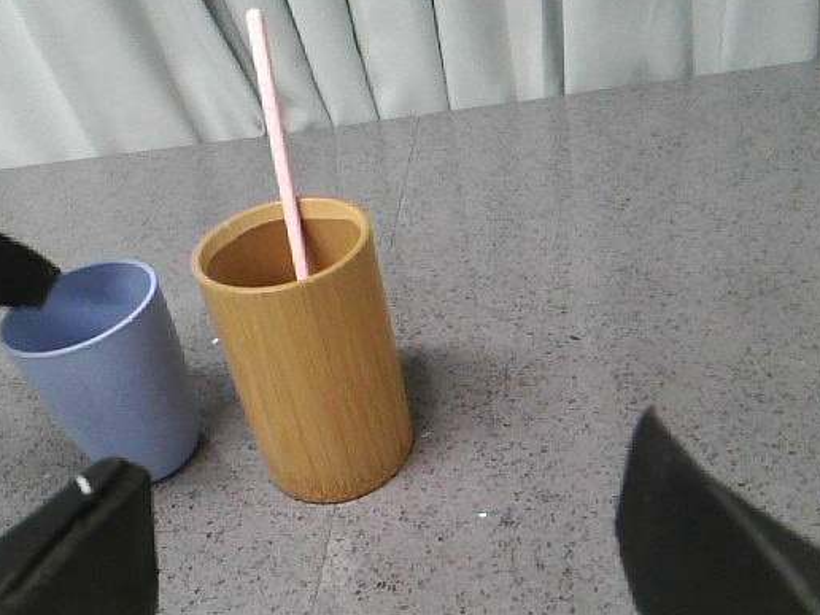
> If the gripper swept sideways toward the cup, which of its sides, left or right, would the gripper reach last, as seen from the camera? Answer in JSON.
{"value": "left"}
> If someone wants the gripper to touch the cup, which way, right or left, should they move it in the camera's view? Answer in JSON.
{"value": "left"}
